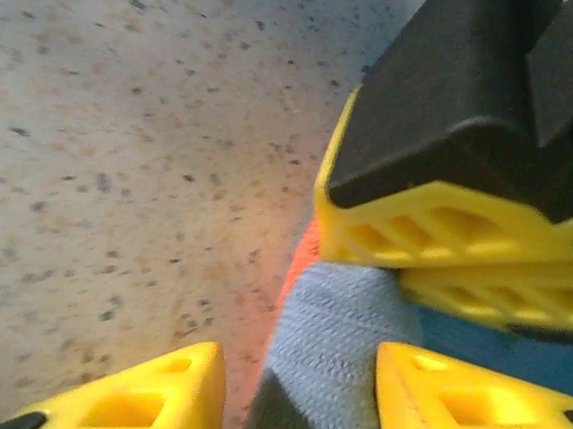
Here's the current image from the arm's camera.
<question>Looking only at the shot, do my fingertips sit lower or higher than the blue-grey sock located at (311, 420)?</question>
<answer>Higher.</answer>
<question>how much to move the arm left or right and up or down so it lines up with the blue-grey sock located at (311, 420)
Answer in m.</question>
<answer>Right: 0.002 m, then down: 0.005 m.</answer>
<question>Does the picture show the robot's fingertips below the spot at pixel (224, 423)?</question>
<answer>No.</answer>
